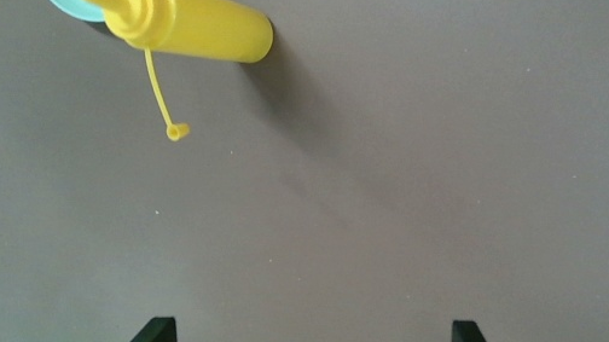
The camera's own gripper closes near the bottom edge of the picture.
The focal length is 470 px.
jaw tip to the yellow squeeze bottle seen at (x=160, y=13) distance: 21.2cm
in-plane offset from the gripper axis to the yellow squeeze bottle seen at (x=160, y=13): 10.1cm to the left, 13.3cm up
